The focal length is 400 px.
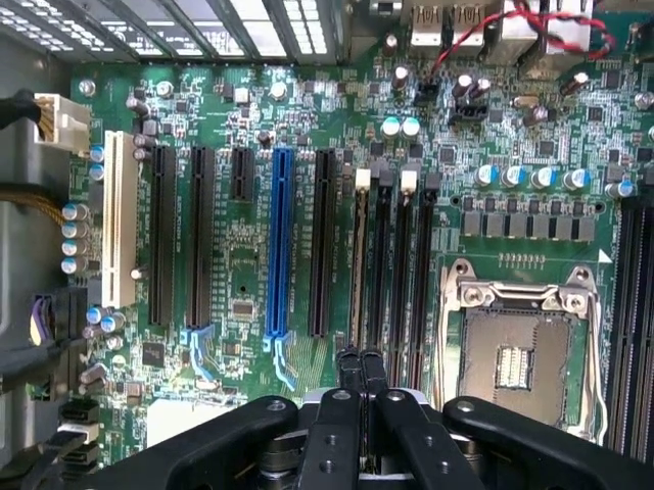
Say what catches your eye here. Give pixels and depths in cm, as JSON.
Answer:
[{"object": "ram", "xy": [360, 265], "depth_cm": 19.6}, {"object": "processor socket", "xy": [516, 357], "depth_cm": 19.3}]

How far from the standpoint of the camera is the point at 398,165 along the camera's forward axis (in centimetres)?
19.5

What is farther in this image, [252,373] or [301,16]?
[252,373]

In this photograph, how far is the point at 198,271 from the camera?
19.8cm

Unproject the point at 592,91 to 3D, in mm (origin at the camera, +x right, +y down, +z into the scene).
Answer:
(124, -74, 186)

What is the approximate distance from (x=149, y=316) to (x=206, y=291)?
30 millimetres

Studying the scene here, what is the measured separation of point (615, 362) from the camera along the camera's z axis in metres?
0.186

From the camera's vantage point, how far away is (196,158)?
19.4 centimetres

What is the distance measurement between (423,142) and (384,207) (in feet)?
0.123

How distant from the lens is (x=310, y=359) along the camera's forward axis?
0.204m

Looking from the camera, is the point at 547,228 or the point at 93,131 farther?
the point at 93,131

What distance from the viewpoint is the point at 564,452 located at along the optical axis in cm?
8.3

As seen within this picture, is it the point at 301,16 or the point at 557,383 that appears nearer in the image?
the point at 301,16

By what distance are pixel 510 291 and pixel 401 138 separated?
9.0cm

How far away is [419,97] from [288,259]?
0.323 feet

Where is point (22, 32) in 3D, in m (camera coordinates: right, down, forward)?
(-0.133, -0.096, 0.175)

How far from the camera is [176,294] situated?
0.207 meters

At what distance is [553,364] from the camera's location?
0.191m
